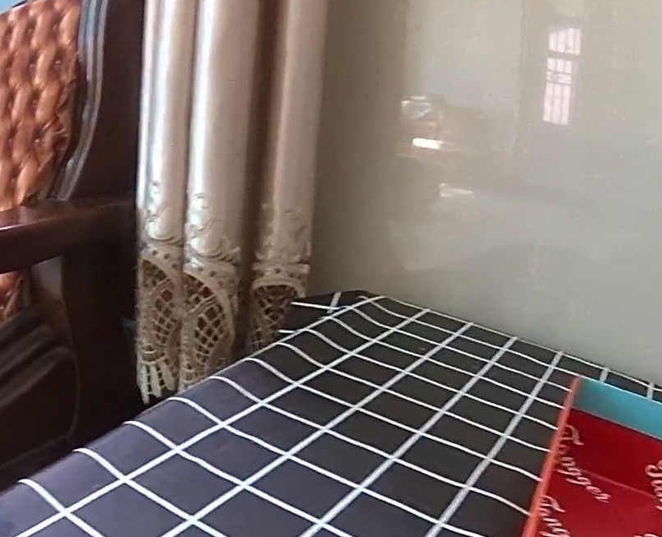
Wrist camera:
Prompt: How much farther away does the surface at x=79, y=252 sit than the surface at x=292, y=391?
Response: Around 9.4 in, I think.

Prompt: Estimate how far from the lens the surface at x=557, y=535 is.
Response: Maybe 10.8 in.

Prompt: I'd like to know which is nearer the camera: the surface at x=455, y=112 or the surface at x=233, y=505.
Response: the surface at x=233, y=505

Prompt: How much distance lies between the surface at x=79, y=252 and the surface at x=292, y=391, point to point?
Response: Somewhere around 14.1 in.

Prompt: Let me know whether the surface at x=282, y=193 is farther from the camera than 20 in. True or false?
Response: true

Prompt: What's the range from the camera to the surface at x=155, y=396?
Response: Depth: 24.6 in.

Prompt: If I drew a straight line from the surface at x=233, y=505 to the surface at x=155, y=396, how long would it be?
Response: Around 15.0 in, point to point.

